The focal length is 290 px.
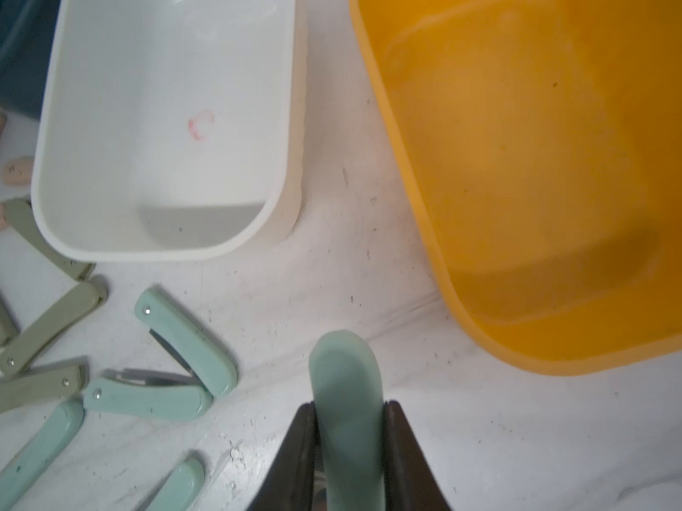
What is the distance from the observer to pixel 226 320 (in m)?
0.212

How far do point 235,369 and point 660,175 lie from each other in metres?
0.295

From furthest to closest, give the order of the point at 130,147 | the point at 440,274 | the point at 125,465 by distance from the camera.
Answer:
the point at 130,147, the point at 125,465, the point at 440,274

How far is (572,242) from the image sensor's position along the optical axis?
0.180 m

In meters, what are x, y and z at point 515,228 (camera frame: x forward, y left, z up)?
(0.186, -0.116, 0.017)

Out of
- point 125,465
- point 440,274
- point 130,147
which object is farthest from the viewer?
point 130,147

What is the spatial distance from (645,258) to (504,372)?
0.108m

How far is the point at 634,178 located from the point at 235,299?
28.0cm

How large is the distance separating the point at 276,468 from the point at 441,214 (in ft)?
0.549

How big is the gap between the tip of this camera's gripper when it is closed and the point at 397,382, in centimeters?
10.1

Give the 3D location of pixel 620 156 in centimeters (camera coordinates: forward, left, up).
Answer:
(18.2, -18.5, 6.1)

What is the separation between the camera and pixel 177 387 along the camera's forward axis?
0.206 m

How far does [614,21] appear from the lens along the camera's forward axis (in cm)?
17.0

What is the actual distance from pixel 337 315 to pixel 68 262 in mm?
216

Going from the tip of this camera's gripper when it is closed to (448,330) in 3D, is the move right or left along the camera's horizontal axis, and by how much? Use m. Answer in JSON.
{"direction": "right", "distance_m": 0.067}

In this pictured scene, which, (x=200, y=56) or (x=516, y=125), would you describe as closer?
(x=516, y=125)

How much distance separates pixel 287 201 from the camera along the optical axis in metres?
0.163

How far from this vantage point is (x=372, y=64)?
15.1 cm

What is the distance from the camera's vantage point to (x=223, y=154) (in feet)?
0.754

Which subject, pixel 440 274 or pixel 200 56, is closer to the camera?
pixel 440 274

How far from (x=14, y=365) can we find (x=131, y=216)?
136 millimetres

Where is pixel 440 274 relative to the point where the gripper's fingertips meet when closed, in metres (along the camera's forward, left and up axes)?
(0.035, -0.042, 0.042)

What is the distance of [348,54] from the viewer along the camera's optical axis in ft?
0.733

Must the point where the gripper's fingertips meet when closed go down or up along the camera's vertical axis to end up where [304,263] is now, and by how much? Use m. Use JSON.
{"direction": "up", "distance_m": 0.045}

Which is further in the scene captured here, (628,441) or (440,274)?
(628,441)

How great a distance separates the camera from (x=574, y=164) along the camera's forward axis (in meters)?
0.187

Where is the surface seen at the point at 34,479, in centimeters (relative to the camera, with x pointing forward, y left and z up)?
(21.4, 22.2, -15.2)
